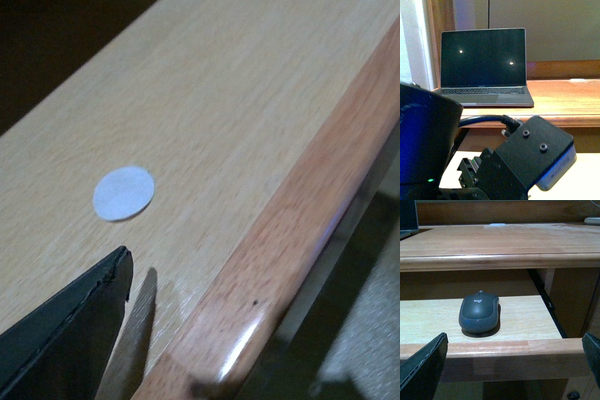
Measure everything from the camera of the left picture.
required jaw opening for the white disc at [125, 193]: 2.5 centimetres
